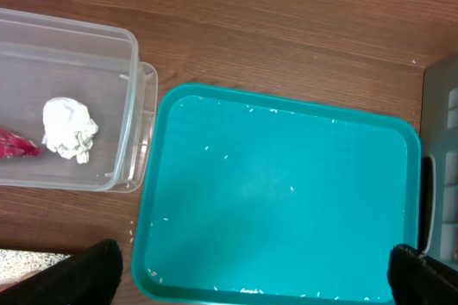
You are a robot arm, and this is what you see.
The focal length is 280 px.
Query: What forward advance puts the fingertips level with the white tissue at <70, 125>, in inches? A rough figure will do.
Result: 10 inches
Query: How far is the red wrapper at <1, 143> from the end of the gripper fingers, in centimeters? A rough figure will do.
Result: 40 centimeters
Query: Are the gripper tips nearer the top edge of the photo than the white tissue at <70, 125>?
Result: No
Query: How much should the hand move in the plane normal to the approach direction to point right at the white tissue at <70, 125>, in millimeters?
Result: Left by 234 millimeters and down by 47 millimeters
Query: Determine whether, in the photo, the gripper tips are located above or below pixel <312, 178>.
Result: Below
